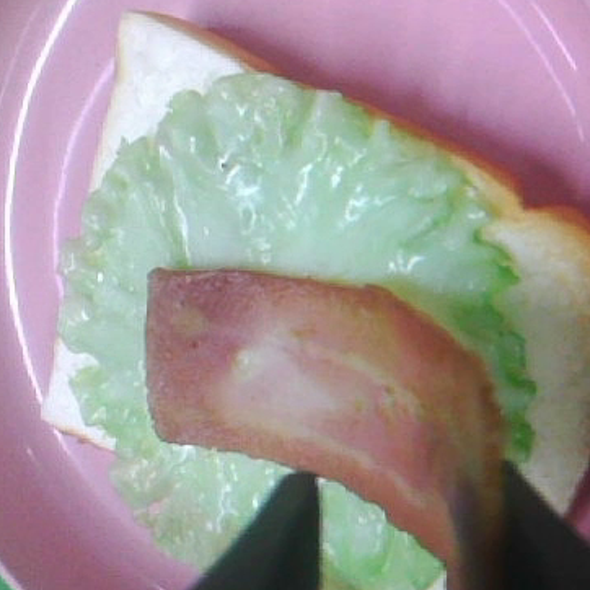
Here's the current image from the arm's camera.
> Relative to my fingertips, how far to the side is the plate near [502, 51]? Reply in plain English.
Maybe 2.5cm right.
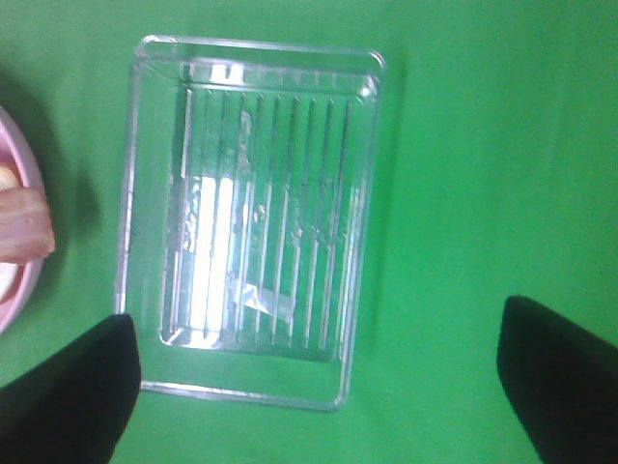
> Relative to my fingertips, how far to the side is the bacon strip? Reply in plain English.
Maybe 15.8cm left.
